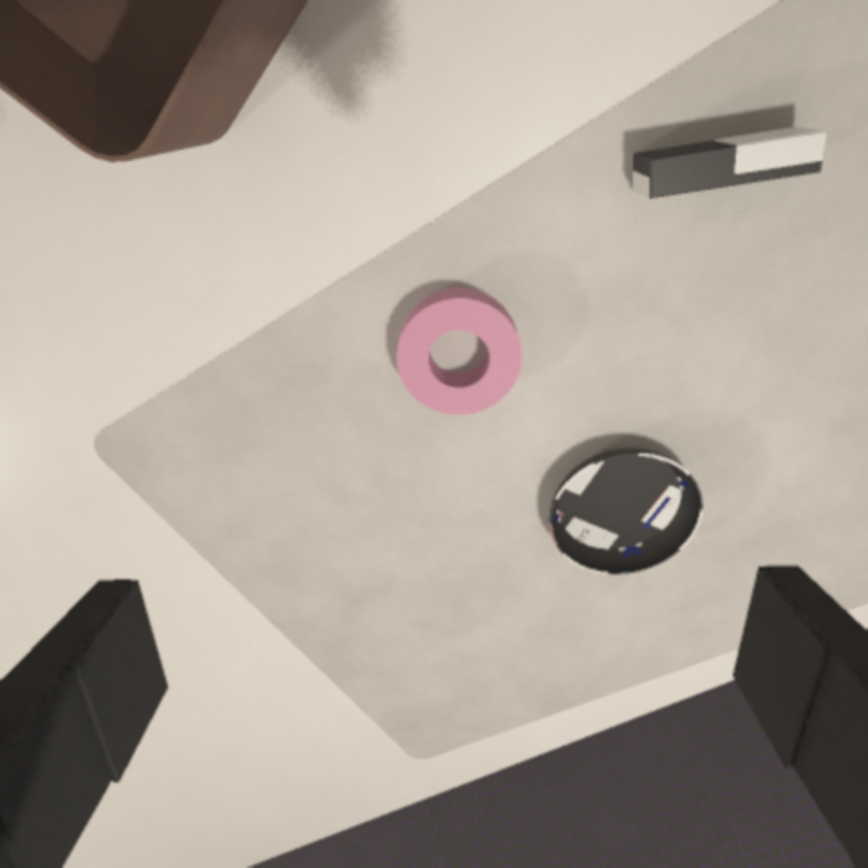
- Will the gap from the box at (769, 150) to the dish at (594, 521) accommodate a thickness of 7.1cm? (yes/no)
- Yes
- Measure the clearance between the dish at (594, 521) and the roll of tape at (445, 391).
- ~6.4cm
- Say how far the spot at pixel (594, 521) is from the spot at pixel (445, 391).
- ~13.6cm
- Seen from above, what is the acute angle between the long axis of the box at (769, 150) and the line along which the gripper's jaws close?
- ~7 degrees
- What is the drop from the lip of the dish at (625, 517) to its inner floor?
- ~1.6cm
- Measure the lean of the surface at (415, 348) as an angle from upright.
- ~90 degrees
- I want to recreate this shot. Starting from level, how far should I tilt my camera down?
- ~60 degrees
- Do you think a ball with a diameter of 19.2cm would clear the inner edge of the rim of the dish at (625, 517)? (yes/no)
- No
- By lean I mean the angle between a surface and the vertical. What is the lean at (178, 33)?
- ~90 degrees
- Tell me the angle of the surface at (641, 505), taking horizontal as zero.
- ~0 degrees
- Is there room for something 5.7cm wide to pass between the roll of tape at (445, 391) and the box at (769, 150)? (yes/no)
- Yes
